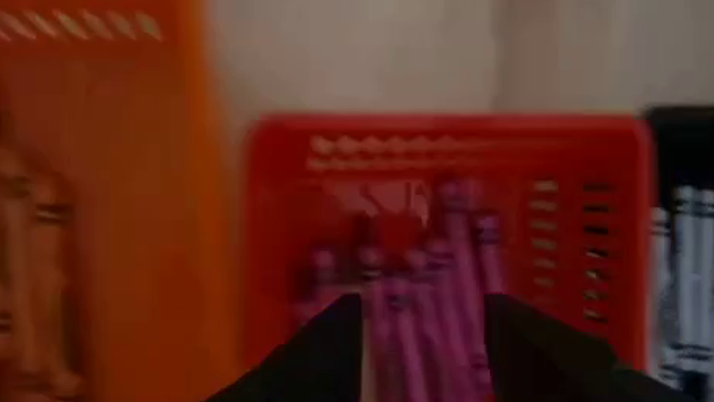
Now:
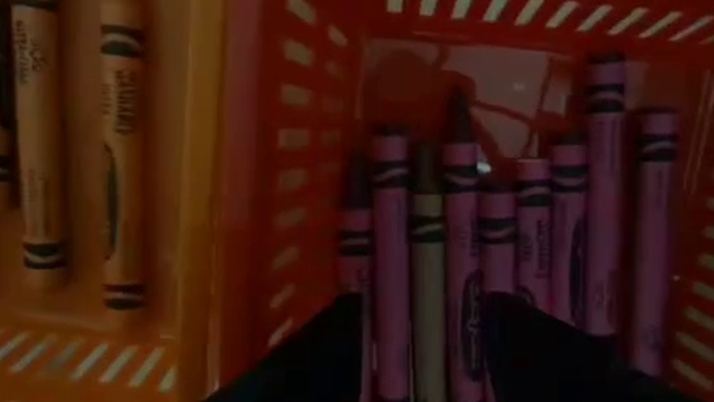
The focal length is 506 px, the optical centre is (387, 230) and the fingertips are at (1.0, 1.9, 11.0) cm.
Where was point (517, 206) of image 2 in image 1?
[410, 284]
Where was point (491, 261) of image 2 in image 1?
[400, 323]
